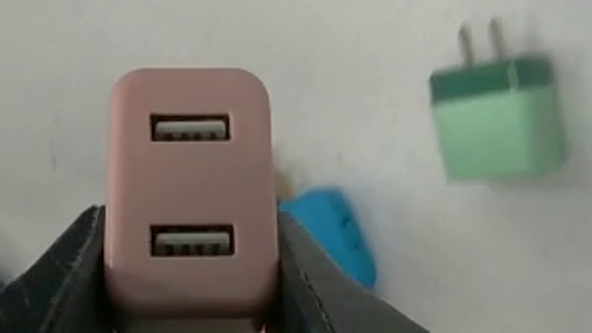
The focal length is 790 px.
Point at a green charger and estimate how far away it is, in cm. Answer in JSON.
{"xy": [495, 110], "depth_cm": 29.1}
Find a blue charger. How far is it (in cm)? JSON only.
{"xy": [317, 210], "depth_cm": 37.1}
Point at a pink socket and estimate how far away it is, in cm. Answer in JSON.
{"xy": [190, 242], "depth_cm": 11.5}
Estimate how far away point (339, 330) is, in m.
0.087
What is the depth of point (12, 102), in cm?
60.4
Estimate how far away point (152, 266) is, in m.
0.113
